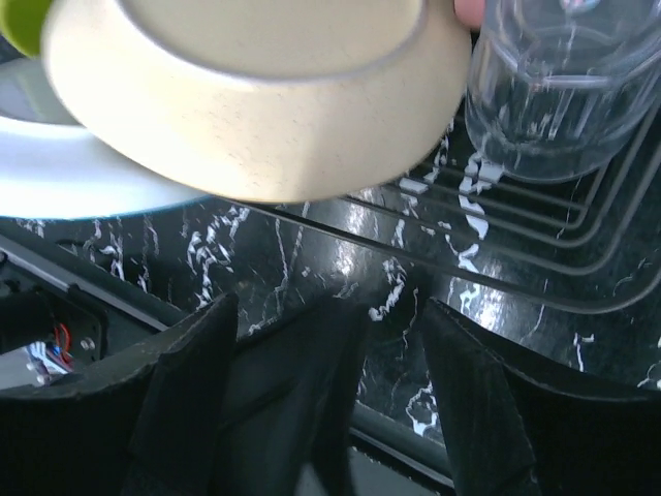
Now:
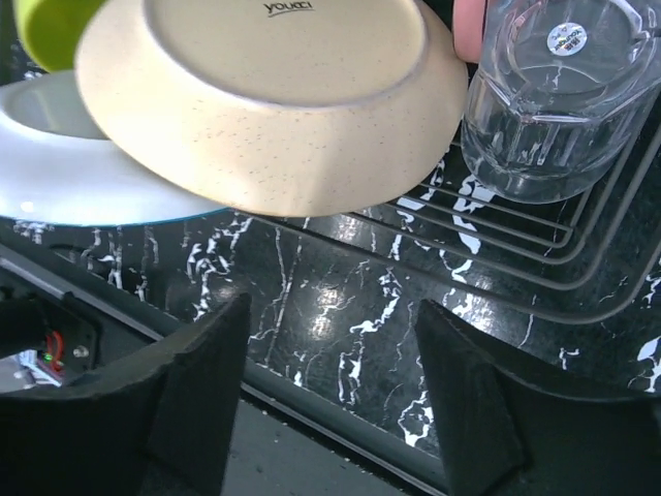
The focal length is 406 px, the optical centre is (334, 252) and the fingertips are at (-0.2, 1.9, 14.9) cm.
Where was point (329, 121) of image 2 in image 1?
[316, 95]
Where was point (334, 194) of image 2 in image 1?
[323, 176]
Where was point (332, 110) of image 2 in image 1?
[319, 83]
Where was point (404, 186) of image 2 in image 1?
[401, 165]
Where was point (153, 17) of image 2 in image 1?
out of view
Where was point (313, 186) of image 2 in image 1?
[300, 168]
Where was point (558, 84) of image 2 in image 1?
[572, 46]
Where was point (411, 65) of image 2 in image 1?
[407, 32]
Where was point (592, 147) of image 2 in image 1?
[609, 117]
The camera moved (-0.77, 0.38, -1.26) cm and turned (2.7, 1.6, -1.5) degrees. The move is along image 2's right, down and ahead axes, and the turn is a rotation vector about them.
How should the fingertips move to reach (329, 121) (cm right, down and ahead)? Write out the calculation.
Match in image 1: (316, 95)
Lens distortion: small
Without the rotation = (316, 95) rotated by (-2.7, -1.6, 1.5) degrees = (309, 116)
Parallax in x = 309 - 329 = -20 px
Pixels from centre = 309 - 334 = -25 px
Depth = (focal length * move right - pixels from centre * move ahead) / parallax = (406 * (-0.77) - (-25) * (-1.26)) / (-20) = (-312.62 - 31.5) / (-20) = -344.12 / (-20) = 17.2 cm
Right of the camera = (x - centre x) * depth / focal length = (329 - 334) * 17.2 / 406 = -0.2 cm
Down from the camera = (y - centre y) * depth / focal length = (121 - 252) * 17.2 / 406 = -5.5 cm
Offset = (right, down, depth) - fingertips = (-0.2, -5.5, 17.2) - (-0.2, 1.9, 14.9) = (0.0, -7.4, 2.3) cm
Between the fingers? no
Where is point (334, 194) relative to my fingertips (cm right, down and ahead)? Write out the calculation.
Match in image 1: (323, 176)
Lens distortion: small
Without the rotation = (323, 176) rotated by (-2.7, -1.6, 1.5) degrees = (314, 195)
Parallax in x = 314 - 334 = -20 px
Pixels from centre = 314 - 334 = -20 px
Depth = (focal length * move right - pixels from centre * move ahead) / parallax = (406 * (-0.77) - (-20) * (-1.26)) / (-20) = (-312.62 - 25.2) / (-20) = -337.82 / (-20) = 16.9 cm
Right of the camera = (x - centre x) * depth / focal length = (334 - 334) * 16.9 / 406 = 0.0 cm
Down from the camera = (y - centre y) * depth / focal length = (194 - 252) * 16.9 / 406 = -2.4 cm
Offset = (right, down, depth) - fingertips = (0.0, -2.4, 16.9) - (-0.2, 1.9, 14.9) = (0.2, -4.3, 2.0) cm
Between the fingers? no
